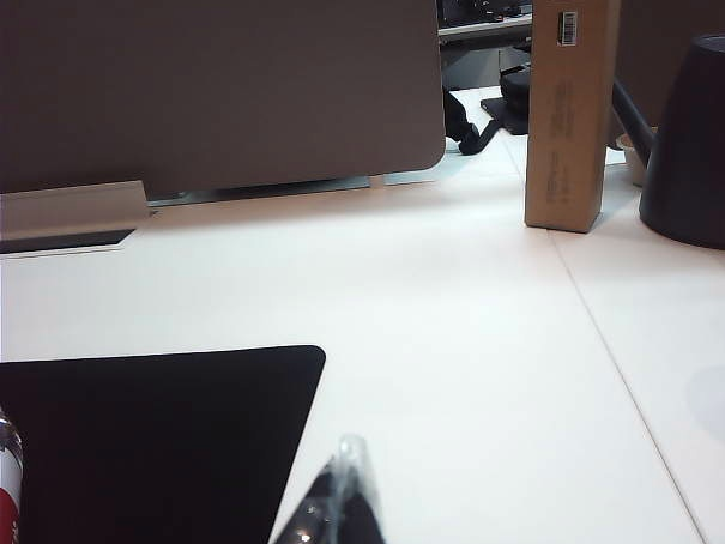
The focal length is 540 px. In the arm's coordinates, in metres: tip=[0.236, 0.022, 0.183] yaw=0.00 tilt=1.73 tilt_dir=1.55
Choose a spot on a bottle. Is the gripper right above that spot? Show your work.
Bottle: pixel (7, 482)
Where the gripper would land: below the image
Offset right in the image: about -0.220 m
Offset up in the image: about 0.152 m
Image right, in the arm's axes = (cos(yaw), sin(yaw)) = (cos(0.00), sin(0.00)) = (1.000, 0.000)
Image up, in the arm's axes = (-sin(yaw), cos(yaw)) = (0.000, 1.000)
Move = offset right * image right + offset up * image up = -0.220 * (1.000, 0.000) + 0.152 * (0.000, 1.000) = (-0.220, 0.152) m
Target = tip + move = (0.236, 0.022) + (-0.220, 0.152) = (0.016, 0.174) m
Length of the move = sqrt((-0.220)^2 + 0.152^2) = 0.267 m
Lined up (within 0.02 m)? 0.267 >= 0.02, so no
